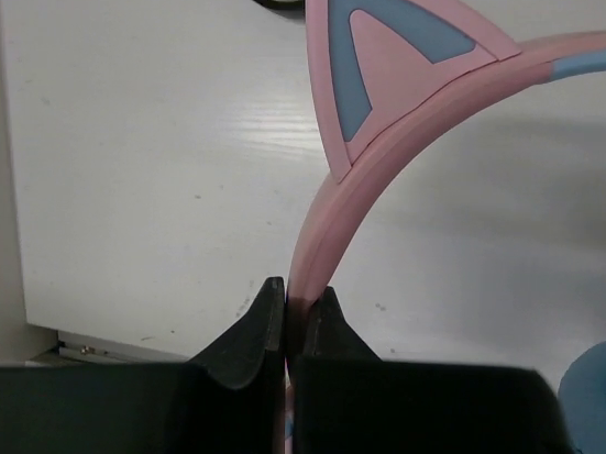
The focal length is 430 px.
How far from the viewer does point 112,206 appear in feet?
1.395

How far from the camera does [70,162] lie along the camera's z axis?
0.431 m

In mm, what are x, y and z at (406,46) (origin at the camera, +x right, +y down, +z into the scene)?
(24, -42, 101)

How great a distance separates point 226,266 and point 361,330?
13.5cm

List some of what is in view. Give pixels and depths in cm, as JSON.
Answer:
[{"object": "pink headband", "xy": [322, 222], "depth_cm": 11.8}]

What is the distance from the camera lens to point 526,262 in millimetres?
321

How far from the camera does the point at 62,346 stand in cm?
50.4

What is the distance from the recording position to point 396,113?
10.5 cm

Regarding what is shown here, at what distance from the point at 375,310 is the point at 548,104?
0.669 ft

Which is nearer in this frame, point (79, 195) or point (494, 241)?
point (494, 241)

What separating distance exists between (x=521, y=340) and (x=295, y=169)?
0.229 metres

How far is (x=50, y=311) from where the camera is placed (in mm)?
472

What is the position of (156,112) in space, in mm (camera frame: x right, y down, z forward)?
(-131, -102, 395)

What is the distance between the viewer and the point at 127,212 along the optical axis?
0.422 m

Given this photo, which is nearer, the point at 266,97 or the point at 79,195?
the point at 266,97

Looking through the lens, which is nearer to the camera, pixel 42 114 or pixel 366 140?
pixel 366 140

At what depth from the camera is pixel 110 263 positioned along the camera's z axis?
43.7 cm

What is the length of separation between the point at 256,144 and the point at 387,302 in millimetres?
174
